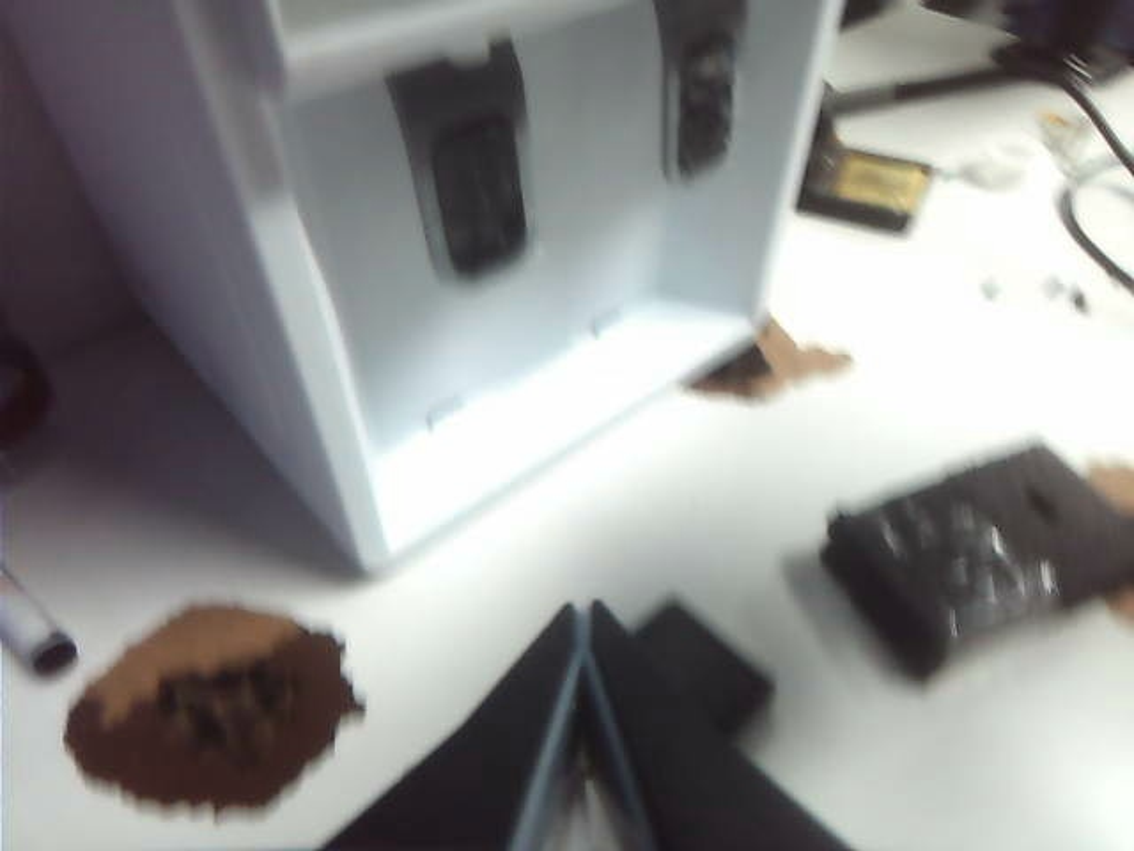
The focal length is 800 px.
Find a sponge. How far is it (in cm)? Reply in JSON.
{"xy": [984, 554], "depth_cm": 30.6}
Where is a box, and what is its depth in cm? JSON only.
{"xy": [711, 662], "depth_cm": 29.3}
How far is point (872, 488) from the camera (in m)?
0.374
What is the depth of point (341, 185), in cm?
25.9
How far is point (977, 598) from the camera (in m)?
0.294
